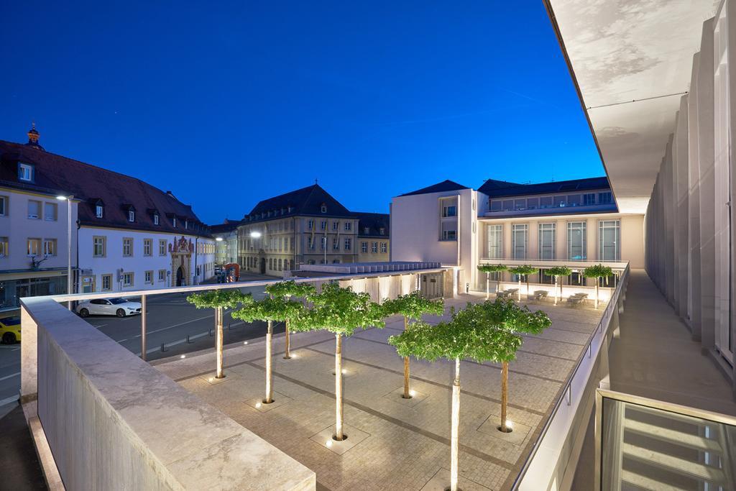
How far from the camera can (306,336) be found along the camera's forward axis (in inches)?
510

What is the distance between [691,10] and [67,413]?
9.34 m

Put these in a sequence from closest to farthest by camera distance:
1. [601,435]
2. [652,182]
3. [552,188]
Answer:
[601,435] → [652,182] → [552,188]

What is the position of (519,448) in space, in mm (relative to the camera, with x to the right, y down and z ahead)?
(2430, 3256, 5914)

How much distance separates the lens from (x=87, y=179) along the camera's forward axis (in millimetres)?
37062

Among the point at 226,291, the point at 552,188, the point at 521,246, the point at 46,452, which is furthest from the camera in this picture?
the point at 552,188

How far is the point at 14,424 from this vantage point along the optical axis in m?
5.55

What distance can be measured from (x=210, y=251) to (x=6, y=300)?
36489mm

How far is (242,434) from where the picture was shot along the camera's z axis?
6.20 ft

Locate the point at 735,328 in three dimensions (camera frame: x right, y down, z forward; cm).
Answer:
(442, 99, 443)

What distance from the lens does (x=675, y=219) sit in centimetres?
1095

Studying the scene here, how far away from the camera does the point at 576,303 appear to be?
78.9ft

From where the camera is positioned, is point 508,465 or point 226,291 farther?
point 226,291

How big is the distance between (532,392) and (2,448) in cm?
934

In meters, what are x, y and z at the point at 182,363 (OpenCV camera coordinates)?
(-4.90, 3.11, 9.70)

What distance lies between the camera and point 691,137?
26.4ft

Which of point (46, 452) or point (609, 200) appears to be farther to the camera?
point (609, 200)

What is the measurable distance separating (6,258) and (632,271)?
49.5 m

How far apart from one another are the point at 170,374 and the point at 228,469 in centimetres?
852

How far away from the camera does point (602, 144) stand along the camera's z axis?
41.8 ft

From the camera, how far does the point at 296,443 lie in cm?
595

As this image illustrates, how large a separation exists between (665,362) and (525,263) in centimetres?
3332

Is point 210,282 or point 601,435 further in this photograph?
point 210,282
